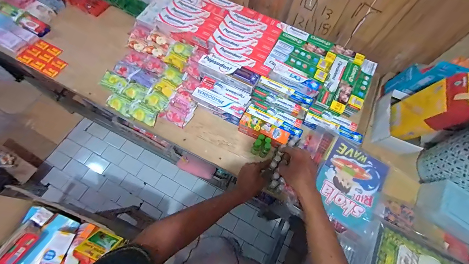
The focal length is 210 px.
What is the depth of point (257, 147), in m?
0.66
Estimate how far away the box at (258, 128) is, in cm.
68.4
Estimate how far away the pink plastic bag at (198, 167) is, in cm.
109.5
